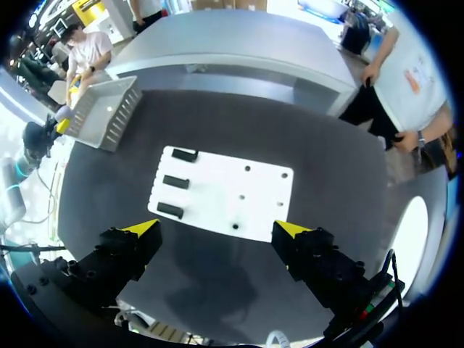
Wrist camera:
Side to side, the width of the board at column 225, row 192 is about 16 centimeters.
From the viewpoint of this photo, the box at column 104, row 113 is 42 centimeters away.
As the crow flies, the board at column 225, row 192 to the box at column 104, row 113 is 53 centimeters.
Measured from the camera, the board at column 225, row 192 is 31 centimeters away.
